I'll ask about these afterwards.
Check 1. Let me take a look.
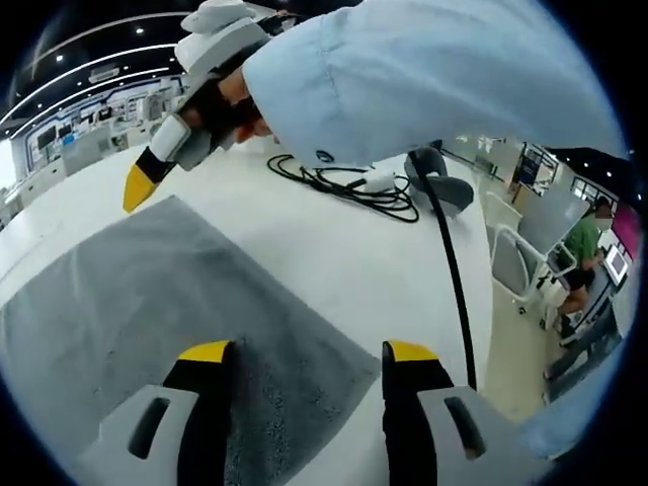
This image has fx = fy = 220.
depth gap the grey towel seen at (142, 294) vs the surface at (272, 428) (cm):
5.0
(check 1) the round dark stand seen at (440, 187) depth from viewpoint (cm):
29.9
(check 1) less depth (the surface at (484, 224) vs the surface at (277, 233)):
surface at (277, 233)
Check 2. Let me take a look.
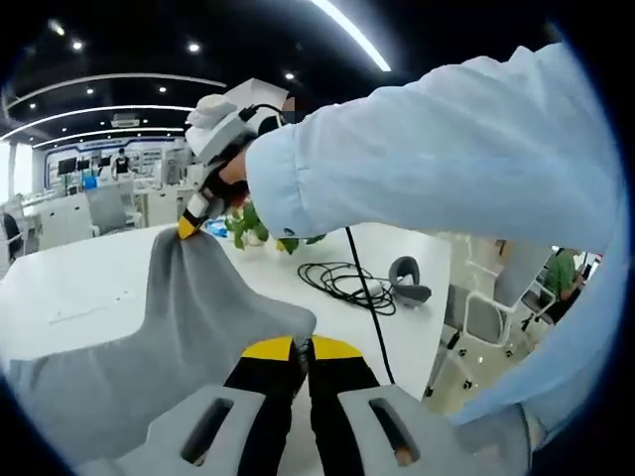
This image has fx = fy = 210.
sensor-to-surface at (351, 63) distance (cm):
233.6
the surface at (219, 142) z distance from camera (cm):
20.6
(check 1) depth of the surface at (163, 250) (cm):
18.3
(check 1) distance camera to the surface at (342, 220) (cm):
27.7
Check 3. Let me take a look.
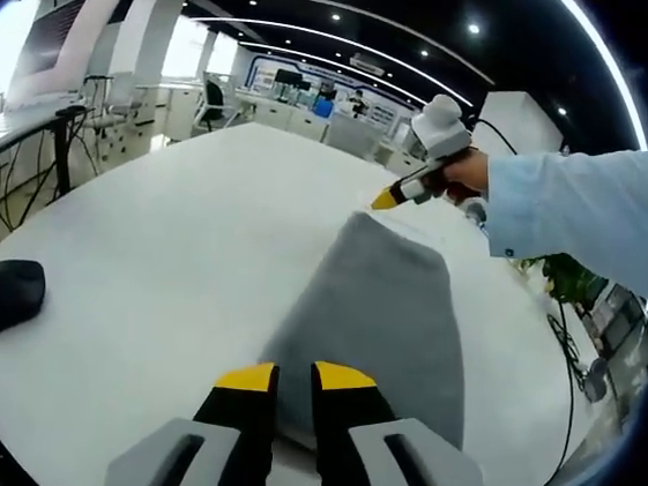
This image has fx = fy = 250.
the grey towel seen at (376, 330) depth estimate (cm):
22.6
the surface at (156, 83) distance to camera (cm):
285.1
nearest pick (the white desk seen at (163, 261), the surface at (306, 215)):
white desk seen at (163, 261)
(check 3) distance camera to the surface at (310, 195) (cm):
46.5
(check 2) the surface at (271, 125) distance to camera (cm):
156.7
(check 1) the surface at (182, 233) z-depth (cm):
20.7
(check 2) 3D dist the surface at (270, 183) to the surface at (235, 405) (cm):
15.3
